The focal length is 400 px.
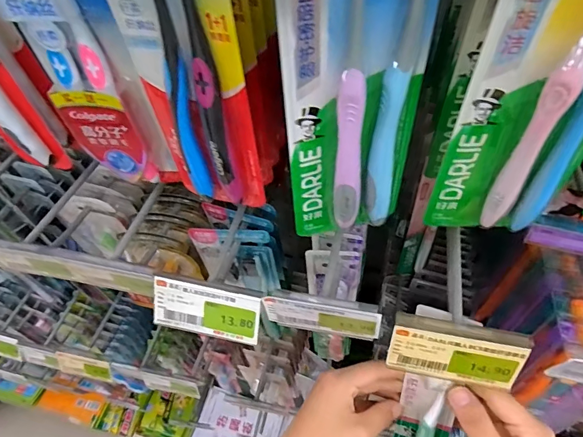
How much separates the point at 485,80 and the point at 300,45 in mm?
82

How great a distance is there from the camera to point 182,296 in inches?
11.64

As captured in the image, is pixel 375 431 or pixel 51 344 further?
pixel 51 344

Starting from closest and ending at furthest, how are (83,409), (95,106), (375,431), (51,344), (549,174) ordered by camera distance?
1. (549,174)
2. (95,106)
3. (375,431)
4. (51,344)
5. (83,409)

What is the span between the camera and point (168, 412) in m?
1.095

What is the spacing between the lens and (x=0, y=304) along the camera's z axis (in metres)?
0.671

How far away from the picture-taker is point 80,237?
406 millimetres

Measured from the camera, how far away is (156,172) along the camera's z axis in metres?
0.295

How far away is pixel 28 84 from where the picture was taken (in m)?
0.282

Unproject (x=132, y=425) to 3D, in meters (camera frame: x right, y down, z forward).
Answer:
(-0.421, 0.550, 1.067)

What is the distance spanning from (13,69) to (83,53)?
0.085 m

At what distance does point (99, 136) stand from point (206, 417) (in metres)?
1.051

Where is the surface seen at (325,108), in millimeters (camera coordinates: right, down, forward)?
(17, -55, 201)

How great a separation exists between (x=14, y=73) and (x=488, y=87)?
0.288 m

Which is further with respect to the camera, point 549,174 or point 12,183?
point 12,183

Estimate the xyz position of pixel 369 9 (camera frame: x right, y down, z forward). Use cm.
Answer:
(3.1, -8.4, 16.2)

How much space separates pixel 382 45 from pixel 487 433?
10.18 inches

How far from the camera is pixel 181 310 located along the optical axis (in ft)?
0.982

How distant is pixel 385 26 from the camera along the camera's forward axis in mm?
170

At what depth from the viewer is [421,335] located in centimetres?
25.5

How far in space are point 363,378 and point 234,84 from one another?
0.237 meters

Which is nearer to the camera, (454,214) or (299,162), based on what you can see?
(299,162)

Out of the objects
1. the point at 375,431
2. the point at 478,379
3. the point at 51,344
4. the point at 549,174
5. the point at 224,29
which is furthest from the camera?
the point at 51,344
